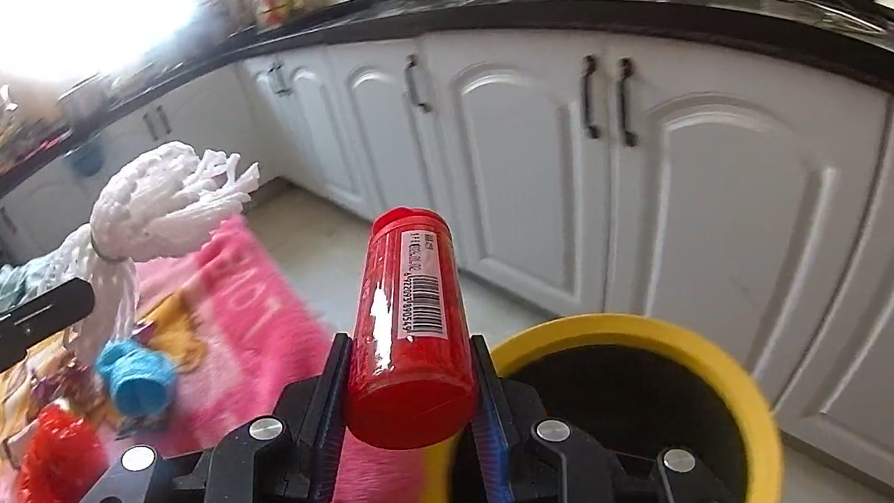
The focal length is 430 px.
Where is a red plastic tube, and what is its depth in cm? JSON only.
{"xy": [411, 390], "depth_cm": 9.3}
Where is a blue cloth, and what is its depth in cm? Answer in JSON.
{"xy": [139, 377], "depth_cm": 26.7}
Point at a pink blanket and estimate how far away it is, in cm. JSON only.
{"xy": [263, 339], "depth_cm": 35.4}
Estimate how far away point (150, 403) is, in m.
0.272
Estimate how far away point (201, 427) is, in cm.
28.6
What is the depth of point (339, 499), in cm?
22.3
